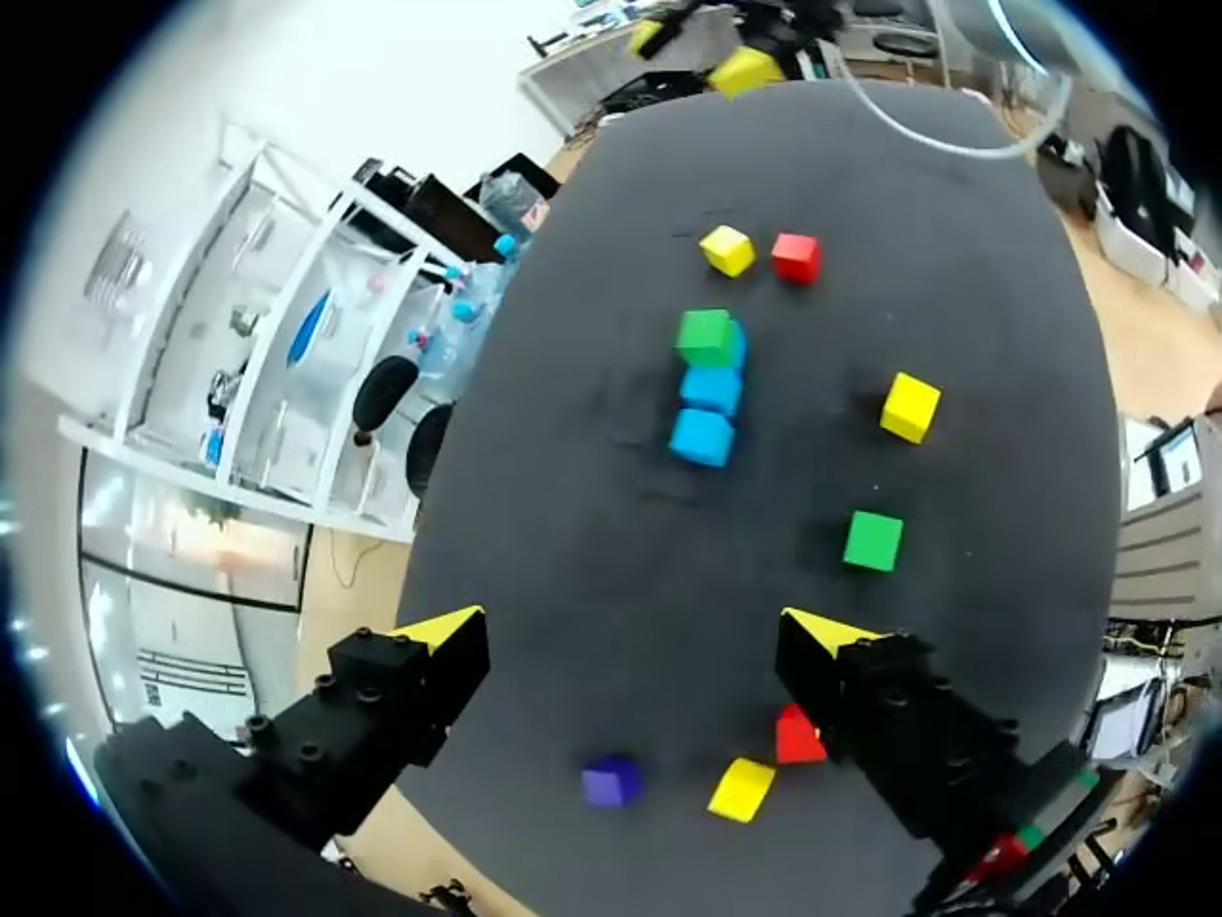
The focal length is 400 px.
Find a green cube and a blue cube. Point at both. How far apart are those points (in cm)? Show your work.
Green cube: at (875, 533), depth ≈ 19.6 cm
Blue cube: at (701, 438), depth ≈ 26.7 cm
Offset in the image plane ≈ 10.8 cm
Depth offset = 26.7 − 19.6 = 7.1 cm
Straight-line distance = √(offset in the image plane² + depth offset²) = √(10.8² + 7.1²) = 12.9 cm
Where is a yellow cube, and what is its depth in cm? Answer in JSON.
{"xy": [909, 405], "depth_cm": 20.2}
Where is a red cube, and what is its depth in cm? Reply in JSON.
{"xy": [795, 253], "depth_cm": 26.9}
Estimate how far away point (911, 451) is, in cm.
22.0
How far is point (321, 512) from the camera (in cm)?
114.2
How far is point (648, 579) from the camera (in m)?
0.289
